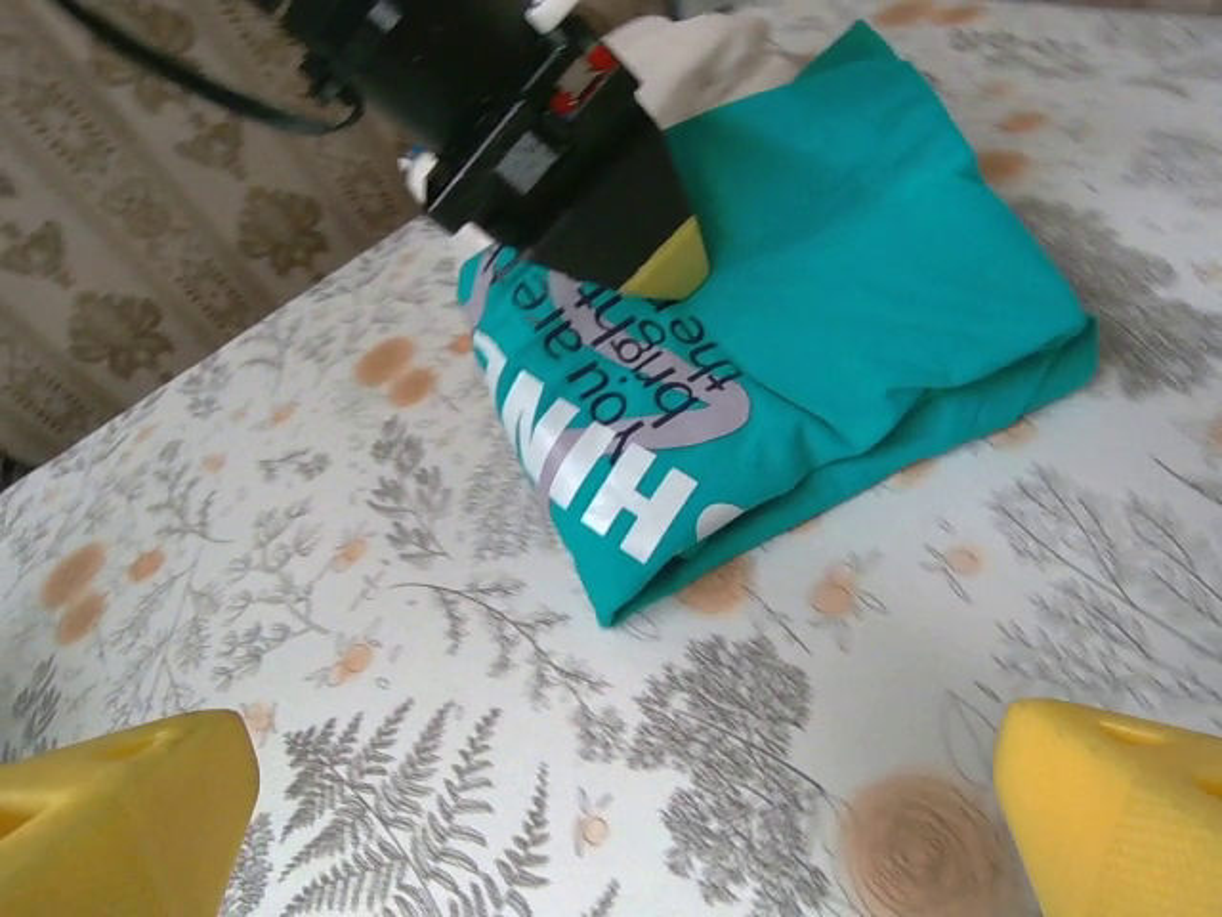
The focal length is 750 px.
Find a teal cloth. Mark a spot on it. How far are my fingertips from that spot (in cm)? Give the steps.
Where the fingertips would meet: pixel (626, 742), depth ≈ 9.3 cm
Teal cloth: pixel (881, 319), depth ≈ 25.0 cm
Ahead = object depth - fingertip depth = 25.0 - 9.3 = 15.7 cm
Right of the fingertips ≈ 8.8 cm
Down from the fingertips ≈ -8.2 cm
Distance = √(ahead² + right² + down²) = √(15.7² + 8.8² + (-8.2)²) = 19.8 cm
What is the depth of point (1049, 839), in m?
0.084
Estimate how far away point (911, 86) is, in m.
0.243
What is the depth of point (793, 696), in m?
0.226
